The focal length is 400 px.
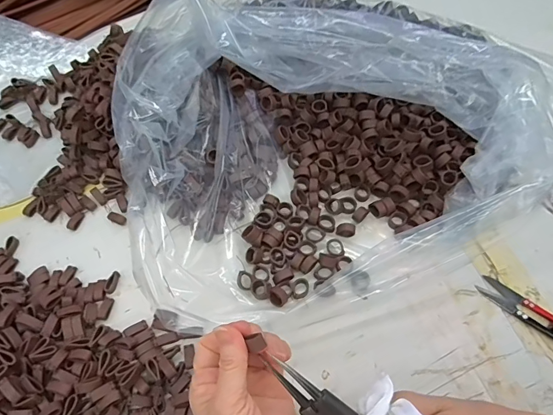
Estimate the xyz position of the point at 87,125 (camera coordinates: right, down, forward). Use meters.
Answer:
(-0.221, -0.093, 0.460)

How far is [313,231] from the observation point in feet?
1.377

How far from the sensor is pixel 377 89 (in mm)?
392

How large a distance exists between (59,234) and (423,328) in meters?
0.397

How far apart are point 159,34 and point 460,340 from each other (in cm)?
40.1

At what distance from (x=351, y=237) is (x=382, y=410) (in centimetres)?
20.8

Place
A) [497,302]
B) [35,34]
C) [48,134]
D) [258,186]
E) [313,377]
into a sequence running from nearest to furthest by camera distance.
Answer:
[313,377] → [497,302] → [258,186] → [48,134] → [35,34]

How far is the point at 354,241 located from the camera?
0.419 metres

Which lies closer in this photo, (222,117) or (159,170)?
(159,170)

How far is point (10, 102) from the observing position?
1.717ft

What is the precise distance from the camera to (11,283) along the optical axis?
0.387 meters

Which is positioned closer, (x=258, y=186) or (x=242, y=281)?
(x=242, y=281)

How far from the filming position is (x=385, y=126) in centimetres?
44.8

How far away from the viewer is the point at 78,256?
16.32 inches

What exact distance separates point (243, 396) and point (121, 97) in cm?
28.9

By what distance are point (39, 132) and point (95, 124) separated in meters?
0.104

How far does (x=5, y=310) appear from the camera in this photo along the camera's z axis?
1.180 ft

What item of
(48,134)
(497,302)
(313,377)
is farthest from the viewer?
(48,134)

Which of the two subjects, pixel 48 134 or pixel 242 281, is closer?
pixel 242 281

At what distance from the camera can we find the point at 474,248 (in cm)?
41.1

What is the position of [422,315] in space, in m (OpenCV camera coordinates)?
(0.139, 0.105, 0.377)

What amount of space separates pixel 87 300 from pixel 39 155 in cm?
21.5

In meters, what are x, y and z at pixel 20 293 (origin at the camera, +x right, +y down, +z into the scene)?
(-0.263, 0.089, 0.379)
